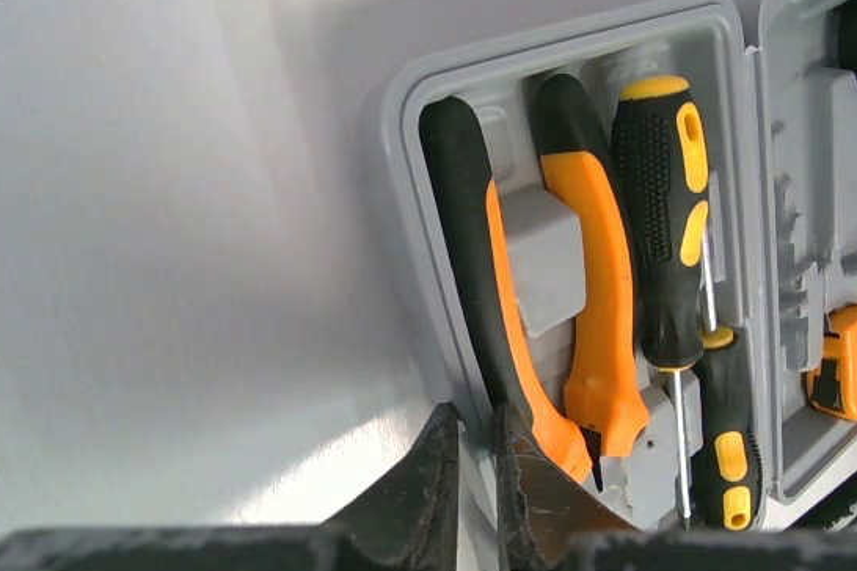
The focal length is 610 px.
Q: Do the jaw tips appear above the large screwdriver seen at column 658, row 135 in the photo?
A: no
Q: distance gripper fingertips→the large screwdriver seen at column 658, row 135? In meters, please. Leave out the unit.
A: 0.084
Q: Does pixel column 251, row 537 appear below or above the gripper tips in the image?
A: below
